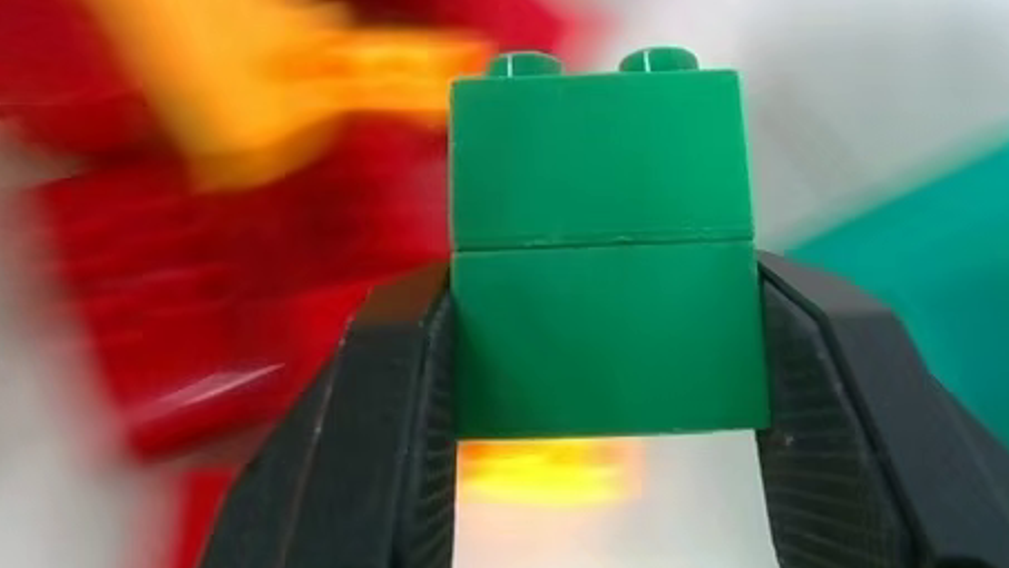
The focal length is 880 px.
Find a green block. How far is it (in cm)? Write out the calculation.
Position in the image: (638, 337)
Edges: (606, 248), (613, 435)
Size in the image = sqrt((613 - 606)**2 + (435 - 248)**2) = 187 px
Real size ~ 1.8 cm
Distance from the camera = focal length * real size / size in the image = 880 * 1.8 / 187 = 8.5 cm
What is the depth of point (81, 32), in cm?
17.0
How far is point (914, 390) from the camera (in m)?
0.067
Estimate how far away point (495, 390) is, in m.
0.086
